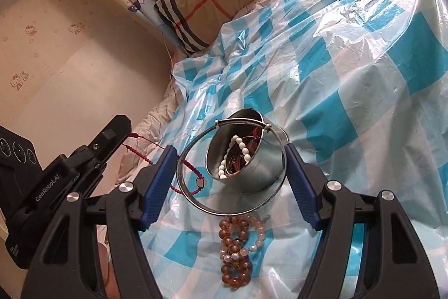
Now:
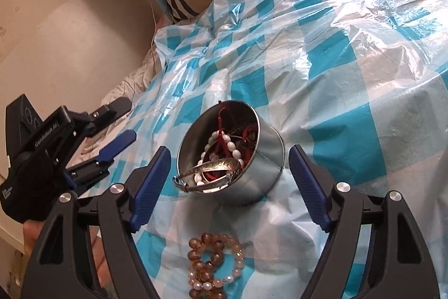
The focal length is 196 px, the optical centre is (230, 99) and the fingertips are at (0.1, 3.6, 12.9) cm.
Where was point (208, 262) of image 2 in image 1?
[236, 239]
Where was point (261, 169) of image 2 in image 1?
[269, 156]
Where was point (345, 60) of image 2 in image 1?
[323, 62]
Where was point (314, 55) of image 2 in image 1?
[303, 63]
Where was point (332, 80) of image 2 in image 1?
[314, 79]
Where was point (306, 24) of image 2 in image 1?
[296, 39]
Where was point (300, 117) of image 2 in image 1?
[295, 112]
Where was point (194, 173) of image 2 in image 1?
[218, 171]
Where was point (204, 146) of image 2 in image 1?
[226, 150]
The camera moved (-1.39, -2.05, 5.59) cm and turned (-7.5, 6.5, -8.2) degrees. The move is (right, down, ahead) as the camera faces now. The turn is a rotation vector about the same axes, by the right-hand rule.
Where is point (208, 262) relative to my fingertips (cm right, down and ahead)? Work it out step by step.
Match in image 1: (236, 239)
Lens distortion: too large to triangulate
Depth ≈ 12.6 cm
Right of the camera ≈ -1.9 cm
Down from the camera ≈ 14.2 cm
Offset = (right, down, depth) - fingertips = (-1.9, 14.2, 12.6) - (0.1, 3.6, 12.9) = (-2.0, 10.6, -0.3) cm
Between the fingers? no
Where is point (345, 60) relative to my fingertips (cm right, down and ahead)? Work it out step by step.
Match in image 1: (323, 62)
Lens distortion: too large to triangulate
Depth ≈ 15.6 cm
Right of the camera ≈ 10.6 cm
Down from the camera ≈ -3.6 cm
Offset = (right, down, depth) - fingertips = (10.6, -3.6, 15.6) - (0.1, 3.6, 12.9) = (10.5, -7.2, 2.7) cm
Between the fingers? no
